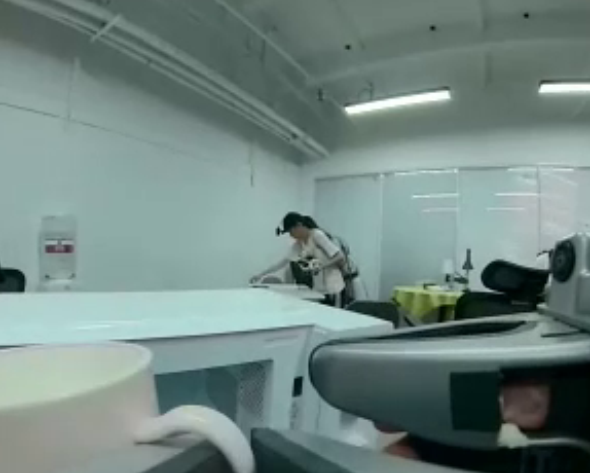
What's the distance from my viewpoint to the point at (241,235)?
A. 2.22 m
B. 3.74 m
B

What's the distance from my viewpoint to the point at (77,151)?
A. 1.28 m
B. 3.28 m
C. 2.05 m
C

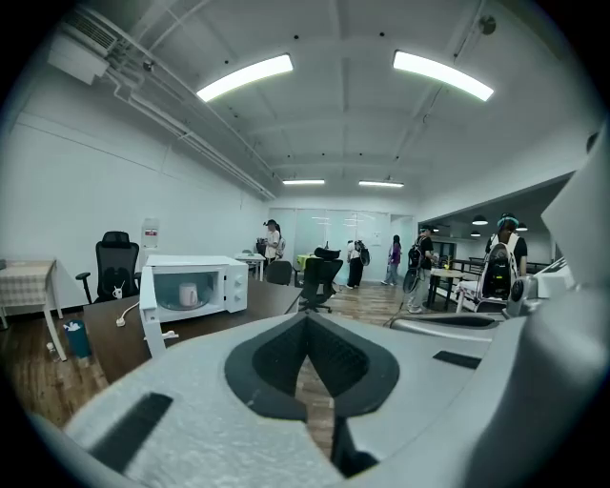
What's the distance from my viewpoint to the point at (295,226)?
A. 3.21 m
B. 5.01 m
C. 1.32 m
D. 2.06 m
B

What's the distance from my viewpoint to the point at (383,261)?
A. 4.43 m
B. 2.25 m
A

